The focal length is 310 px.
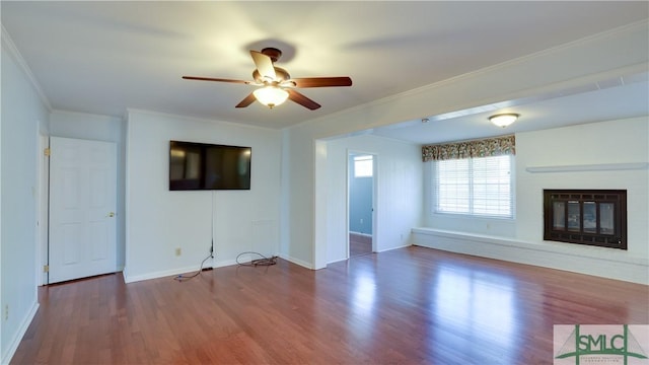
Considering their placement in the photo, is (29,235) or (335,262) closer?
(29,235)

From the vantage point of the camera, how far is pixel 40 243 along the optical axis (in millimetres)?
4086

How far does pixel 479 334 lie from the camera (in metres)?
2.83

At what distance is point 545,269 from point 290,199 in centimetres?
443

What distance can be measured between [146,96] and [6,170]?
1.67 meters

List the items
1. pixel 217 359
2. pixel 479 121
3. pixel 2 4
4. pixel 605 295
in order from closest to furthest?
pixel 2 4
pixel 217 359
pixel 605 295
pixel 479 121

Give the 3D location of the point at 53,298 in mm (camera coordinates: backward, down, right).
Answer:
(-3666, 1374, -3209)

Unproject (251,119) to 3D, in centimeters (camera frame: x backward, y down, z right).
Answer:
(-494, -101, -116)

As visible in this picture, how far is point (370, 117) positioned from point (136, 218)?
140 inches

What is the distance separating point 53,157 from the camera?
422cm

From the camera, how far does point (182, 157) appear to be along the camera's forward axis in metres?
4.68

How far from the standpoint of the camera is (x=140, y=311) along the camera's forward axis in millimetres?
3293

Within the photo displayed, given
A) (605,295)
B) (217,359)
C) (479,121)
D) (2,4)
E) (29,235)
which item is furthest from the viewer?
(479,121)

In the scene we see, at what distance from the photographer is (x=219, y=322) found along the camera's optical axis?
120 inches

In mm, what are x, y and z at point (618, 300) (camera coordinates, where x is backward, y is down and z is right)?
(-3670, 1399, 3477)

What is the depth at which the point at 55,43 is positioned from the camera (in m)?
2.36

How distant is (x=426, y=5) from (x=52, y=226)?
519cm

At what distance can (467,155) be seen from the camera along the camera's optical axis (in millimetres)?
6664

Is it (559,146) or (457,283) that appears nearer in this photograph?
(457,283)

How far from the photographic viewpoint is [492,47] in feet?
7.97

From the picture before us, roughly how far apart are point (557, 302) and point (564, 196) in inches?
101

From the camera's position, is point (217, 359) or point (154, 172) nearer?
point (217, 359)

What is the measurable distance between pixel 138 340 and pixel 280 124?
366cm
